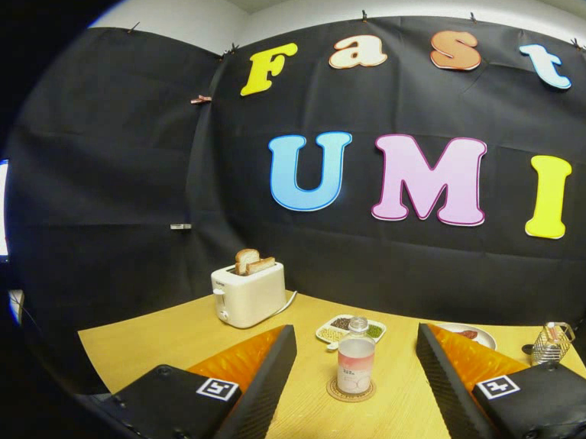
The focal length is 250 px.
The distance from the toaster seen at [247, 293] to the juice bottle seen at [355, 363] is 37.1 centimeters.
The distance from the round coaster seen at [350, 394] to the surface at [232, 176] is 98.0 centimeters.
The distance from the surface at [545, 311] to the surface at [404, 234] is 59.9 centimeters.
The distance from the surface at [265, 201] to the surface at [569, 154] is 111.1 centimeters.
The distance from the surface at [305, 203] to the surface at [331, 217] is 10.8 centimeters.
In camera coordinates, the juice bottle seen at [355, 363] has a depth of 29.5 centimeters.
